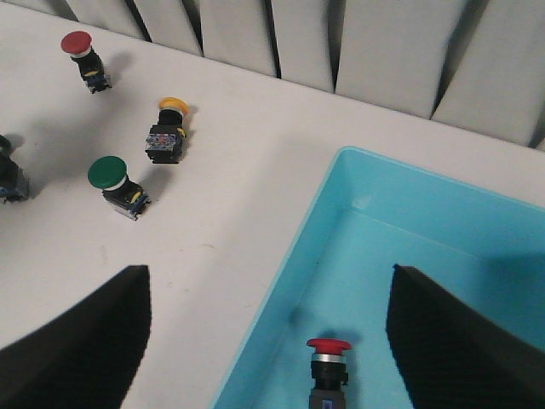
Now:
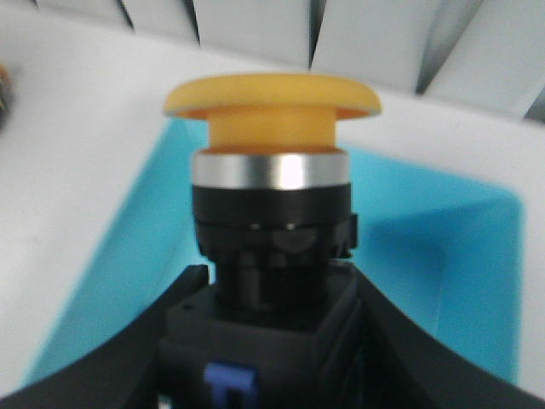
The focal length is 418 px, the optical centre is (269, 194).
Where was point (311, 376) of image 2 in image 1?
moved
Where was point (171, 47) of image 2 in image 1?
[311, 97]
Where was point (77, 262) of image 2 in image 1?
[242, 265]
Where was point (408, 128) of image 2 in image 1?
[525, 173]
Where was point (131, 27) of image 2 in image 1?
[279, 81]
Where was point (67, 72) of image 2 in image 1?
[230, 116]
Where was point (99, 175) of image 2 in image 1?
[257, 198]
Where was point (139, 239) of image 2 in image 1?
[308, 248]
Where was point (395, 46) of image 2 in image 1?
[517, 103]
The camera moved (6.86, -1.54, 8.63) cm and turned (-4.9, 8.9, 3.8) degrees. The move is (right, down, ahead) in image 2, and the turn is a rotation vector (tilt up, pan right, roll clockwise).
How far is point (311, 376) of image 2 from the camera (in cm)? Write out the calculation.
Match in image 1: it moved, so can't triangulate
Depth ≈ 6.5 cm
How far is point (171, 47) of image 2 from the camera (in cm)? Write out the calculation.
Match in image 1: (311, 97)
Lens distortion: small
With the camera's turn undone = (311, 97) rotated by (4.9, -8.9, -3.8) degrees = (238, 58)
Parallax in x = 238 - 171 = 67 px
Pixels from centre = 238 - 269 = -31 px
Depth = (focal length · move right - pixels from centre · move ahead) / parallax = (418 · 6.86 - (-31) · 8.63) / 67 = (2867.48 - (-267.53)) / 67 = 3135.01 / 67 = 46.8 cm
